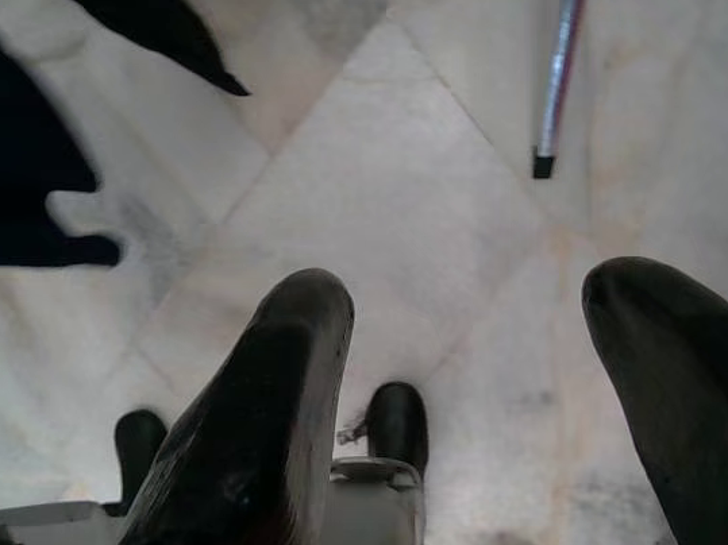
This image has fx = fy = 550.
Query: does pixel (219,382) sit further than 10 cm away from the lens
Result: no
Query: I'd like the distance from the camera to pixel (707,393). Give it in centimeters. Digits only.
Result: 6.3
Query: From where this photo was taken, how far away is pixel (650,78)? Give it in centimeters. Digits only.
Result: 60.8
Query: Where along the depth axis is pixel (339,165), counting from the camera? Give it in centimeters. Digits only.
Result: 63.3
Query: So how far away from us is pixel (349,134) in this picture? Give it in centimeters. Digits only.
Result: 63.5
Query: Quick check: how far is pixel (339,165) from pixel (219,286)? Give it in centimeters. Digits only.
Result: 19.9
